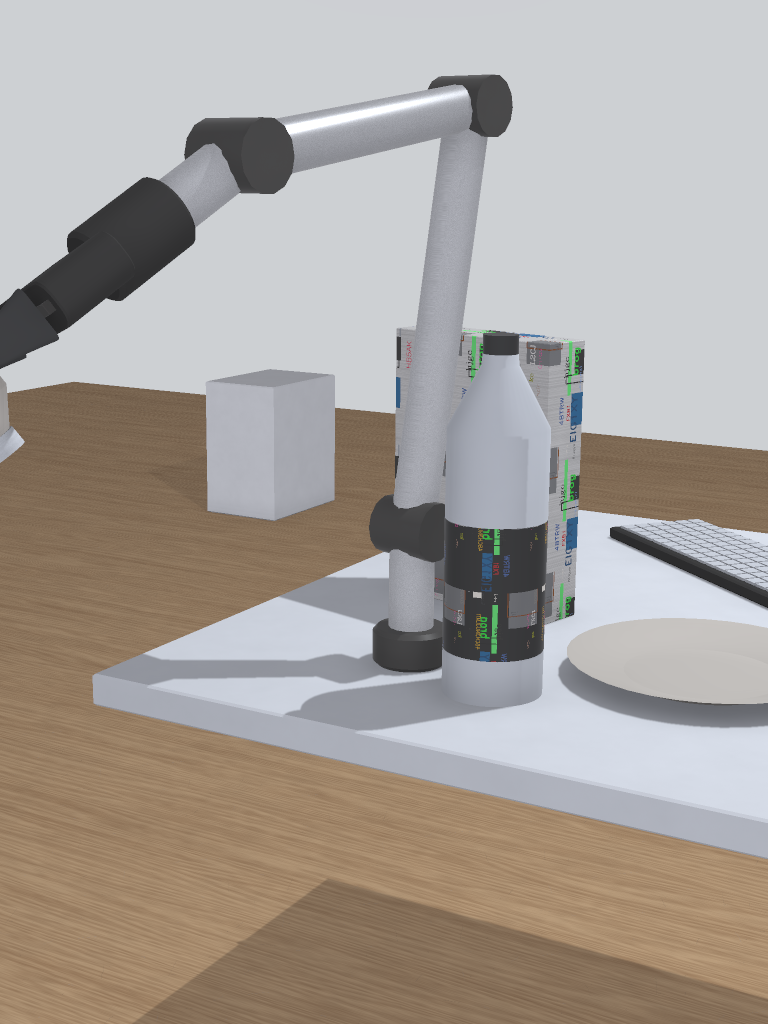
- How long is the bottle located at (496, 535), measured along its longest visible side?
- 0.31 m.
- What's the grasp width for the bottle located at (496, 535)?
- 0.09 m.
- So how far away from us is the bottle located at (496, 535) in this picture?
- 1.26 m.
